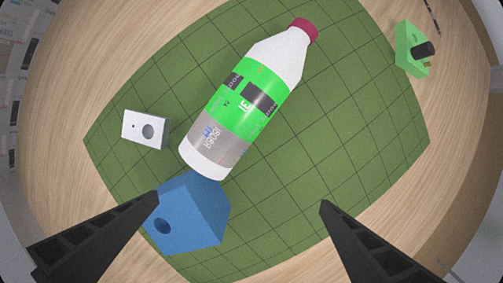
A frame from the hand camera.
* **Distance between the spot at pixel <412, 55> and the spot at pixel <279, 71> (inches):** 8.0
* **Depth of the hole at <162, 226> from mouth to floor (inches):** 0.5
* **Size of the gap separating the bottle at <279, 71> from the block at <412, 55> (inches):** 5.4
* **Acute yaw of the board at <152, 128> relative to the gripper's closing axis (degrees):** 12
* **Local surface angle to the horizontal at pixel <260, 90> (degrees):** 13
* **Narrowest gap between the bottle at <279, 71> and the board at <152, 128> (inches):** 1.2
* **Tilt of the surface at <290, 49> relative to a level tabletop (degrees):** 25
